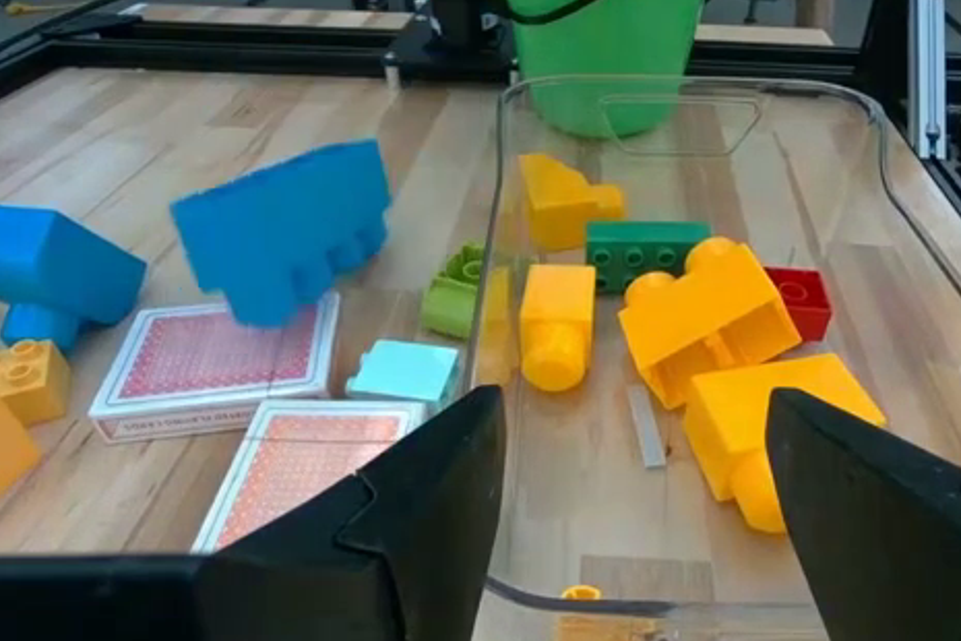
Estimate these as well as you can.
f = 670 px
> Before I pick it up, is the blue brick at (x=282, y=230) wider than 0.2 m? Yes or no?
no
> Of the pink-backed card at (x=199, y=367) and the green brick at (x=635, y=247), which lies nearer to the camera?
the pink-backed card
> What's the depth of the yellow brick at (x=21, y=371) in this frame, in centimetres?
27.7 cm
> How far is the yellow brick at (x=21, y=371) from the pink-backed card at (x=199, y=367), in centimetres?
7.2 cm
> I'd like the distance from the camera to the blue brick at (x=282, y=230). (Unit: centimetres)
29.0 cm
